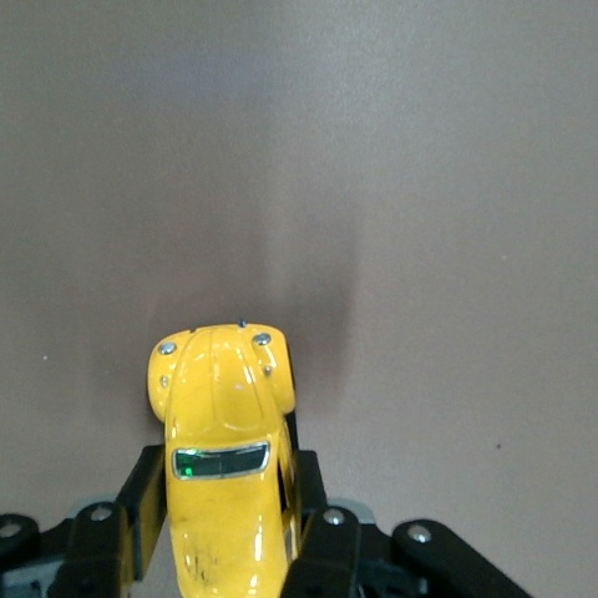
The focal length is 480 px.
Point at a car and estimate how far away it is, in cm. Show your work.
Pixel: (222, 462)
Edge pixels: (166, 472), (292, 453)
Size in pixels = √((292 - 166)² + (472 - 453)²) = 127 px
Real size ≈ 3.7 cm
Depth = focal length × real size / size in pixels = 480 × 3.7 / 127 = 14.0 cm
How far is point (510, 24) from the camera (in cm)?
16.7
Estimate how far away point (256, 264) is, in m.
0.171
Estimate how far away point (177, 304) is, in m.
0.172
